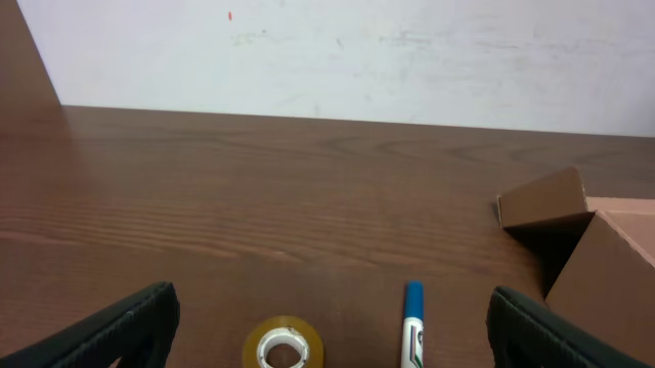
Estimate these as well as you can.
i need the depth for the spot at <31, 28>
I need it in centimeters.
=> 55.9 centimeters
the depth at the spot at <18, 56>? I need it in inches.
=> 21.9 inches
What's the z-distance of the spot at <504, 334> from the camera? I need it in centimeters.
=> 8.6 centimeters
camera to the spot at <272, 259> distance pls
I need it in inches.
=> 12.7 inches
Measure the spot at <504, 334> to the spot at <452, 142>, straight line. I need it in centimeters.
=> 49.0 centimeters
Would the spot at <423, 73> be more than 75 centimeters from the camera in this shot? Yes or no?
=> no
